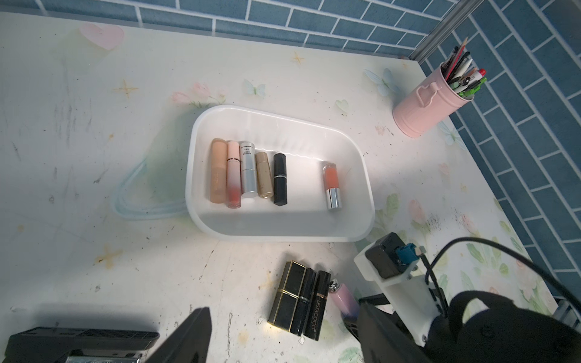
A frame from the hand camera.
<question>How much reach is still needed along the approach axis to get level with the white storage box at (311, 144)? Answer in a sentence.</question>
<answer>Along where the gripper points, the separation between its tips and the white storage box at (311, 144) is 27 cm.</answer>
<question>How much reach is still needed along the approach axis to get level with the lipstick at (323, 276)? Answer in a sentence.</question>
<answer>Along where the gripper points, the separation between its tips and the lipstick at (323, 276) is 14 cm.</answer>
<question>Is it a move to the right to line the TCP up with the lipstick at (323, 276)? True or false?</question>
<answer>true</answer>
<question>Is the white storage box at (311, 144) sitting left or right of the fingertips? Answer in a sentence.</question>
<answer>To line up with the white storage box at (311, 144), the gripper must shift right.</answer>
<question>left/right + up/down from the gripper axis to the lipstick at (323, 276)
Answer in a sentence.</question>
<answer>The sideways and vertical offset from the gripper's axis to the lipstick at (323, 276) is 6 cm right and 14 cm down.</answer>
